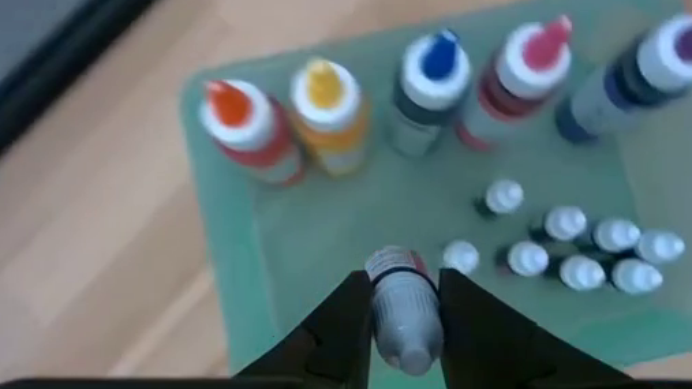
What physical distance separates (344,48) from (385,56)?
27mm

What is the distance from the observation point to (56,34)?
0.288m

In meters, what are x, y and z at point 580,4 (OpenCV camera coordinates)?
(0.154, -0.124, 0.287)

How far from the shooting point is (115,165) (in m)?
0.287

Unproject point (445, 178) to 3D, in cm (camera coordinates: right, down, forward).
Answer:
(6.2, -1.0, 27.3)

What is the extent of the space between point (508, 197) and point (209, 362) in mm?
200

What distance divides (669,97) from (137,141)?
297 millimetres

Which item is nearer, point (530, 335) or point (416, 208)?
point (530, 335)

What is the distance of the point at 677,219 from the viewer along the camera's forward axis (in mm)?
261

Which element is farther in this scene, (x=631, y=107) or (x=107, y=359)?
(x=107, y=359)

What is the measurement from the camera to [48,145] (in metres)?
0.291

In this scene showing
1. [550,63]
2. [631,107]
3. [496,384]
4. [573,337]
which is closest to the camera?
[496,384]

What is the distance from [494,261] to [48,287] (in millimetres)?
276

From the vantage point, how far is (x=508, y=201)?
0.241m

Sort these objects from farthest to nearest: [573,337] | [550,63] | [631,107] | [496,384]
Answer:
[573,337], [631,107], [550,63], [496,384]

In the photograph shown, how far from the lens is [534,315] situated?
258 millimetres

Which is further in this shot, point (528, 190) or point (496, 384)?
point (528, 190)

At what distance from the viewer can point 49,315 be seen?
274mm

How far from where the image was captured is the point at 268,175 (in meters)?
0.240

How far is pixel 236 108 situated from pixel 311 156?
10.2 cm

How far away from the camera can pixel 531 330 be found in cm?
7.1

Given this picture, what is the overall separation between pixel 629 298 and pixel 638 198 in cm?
6.2

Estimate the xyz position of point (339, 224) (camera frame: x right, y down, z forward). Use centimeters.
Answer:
(-0.4, 1.9, 27.2)
